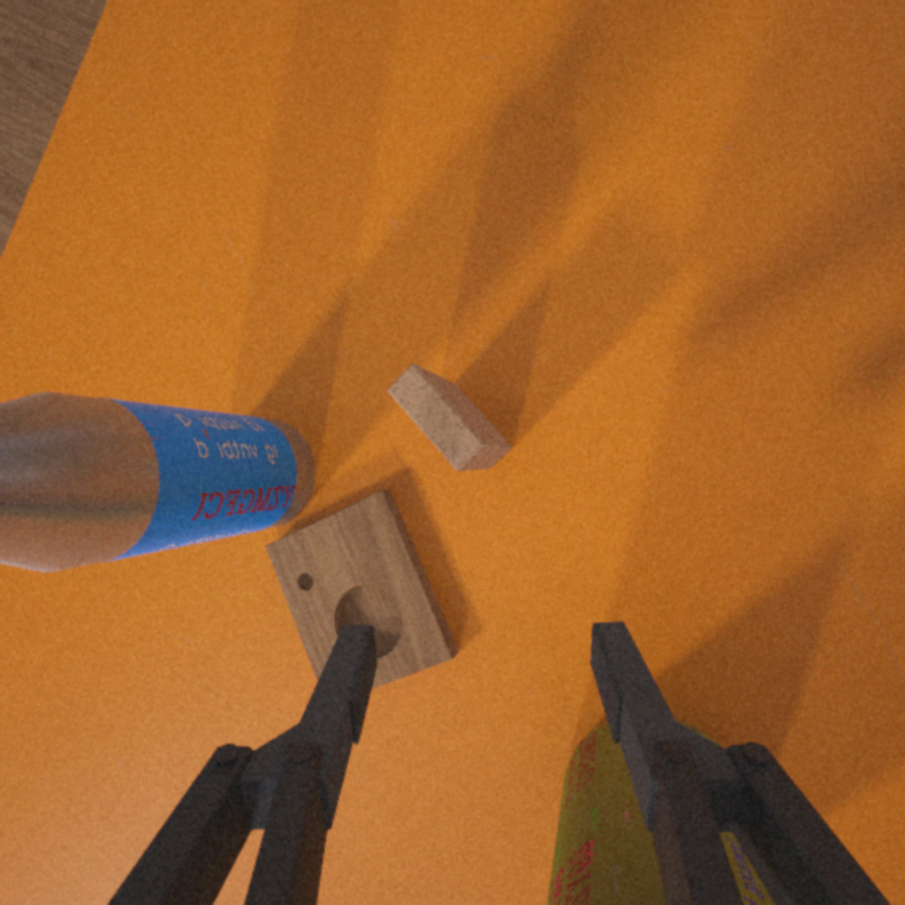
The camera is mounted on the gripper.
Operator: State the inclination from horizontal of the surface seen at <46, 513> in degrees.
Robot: 68 deg
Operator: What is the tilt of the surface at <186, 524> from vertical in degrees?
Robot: 0 deg
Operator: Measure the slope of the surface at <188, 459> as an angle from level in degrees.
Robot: 90 deg
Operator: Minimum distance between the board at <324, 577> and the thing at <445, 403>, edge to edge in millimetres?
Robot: 38 millimetres
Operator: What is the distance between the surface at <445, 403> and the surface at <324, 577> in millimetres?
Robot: 104 millimetres
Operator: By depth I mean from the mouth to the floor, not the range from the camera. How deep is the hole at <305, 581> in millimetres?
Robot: 3 millimetres
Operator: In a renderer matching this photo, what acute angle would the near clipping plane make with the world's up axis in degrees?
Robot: 74 deg
